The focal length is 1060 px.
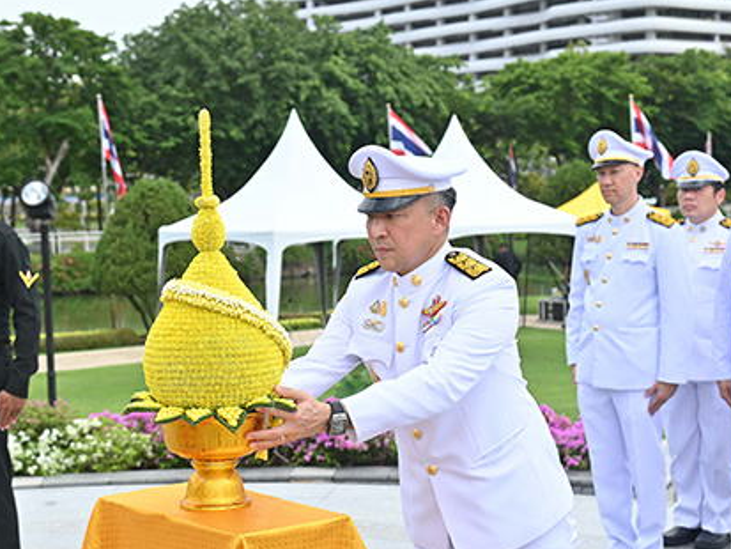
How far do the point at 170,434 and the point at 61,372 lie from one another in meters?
13.3

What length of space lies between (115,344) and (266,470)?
12.5m

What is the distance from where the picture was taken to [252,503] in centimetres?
322

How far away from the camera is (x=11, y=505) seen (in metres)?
4.99

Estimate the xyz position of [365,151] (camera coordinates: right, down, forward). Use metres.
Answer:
(0.00, -0.38, 3.26)

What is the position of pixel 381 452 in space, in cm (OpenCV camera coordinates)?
(12, 139, 825)

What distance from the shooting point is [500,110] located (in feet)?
142

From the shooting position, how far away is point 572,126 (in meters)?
44.1

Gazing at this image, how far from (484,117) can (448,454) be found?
41200 mm

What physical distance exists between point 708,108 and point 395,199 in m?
48.1

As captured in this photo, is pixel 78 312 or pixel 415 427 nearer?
pixel 415 427

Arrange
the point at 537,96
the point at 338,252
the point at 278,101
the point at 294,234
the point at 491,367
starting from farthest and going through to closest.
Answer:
the point at 537,96 > the point at 278,101 > the point at 338,252 > the point at 294,234 > the point at 491,367

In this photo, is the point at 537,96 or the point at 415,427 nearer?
the point at 415,427

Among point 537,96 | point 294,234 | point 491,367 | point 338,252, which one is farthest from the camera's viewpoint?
point 537,96

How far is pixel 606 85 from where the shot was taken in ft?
148

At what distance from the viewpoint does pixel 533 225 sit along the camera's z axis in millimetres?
15459

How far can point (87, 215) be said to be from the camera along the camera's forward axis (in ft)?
168

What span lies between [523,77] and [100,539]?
44724mm

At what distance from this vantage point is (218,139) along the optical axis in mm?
35177

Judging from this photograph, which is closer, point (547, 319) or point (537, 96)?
point (547, 319)

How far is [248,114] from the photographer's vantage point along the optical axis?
3550 cm

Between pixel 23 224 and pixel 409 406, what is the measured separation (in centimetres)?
5906

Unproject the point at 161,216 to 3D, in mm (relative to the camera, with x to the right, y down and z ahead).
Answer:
(-3627, -1024, 18917)
